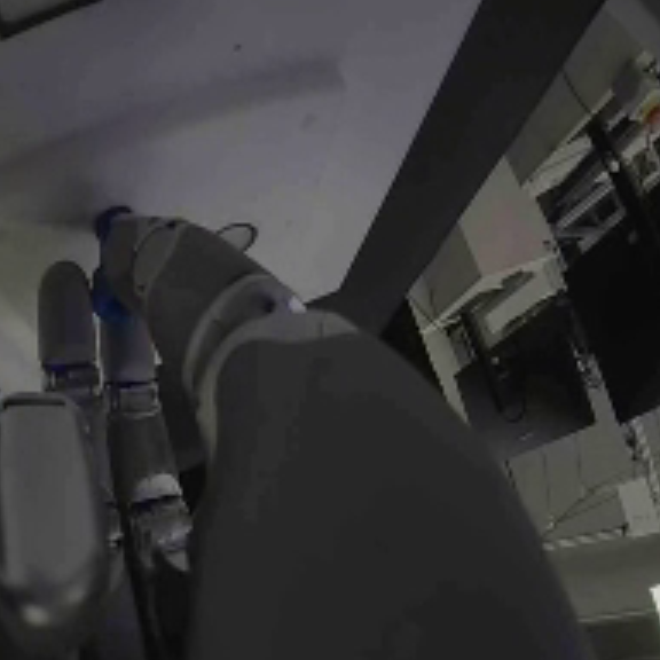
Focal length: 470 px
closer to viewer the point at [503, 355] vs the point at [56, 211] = point at [56, 211]
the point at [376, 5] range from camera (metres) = 0.118
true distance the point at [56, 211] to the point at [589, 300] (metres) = 1.193
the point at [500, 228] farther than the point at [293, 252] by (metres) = 1.247
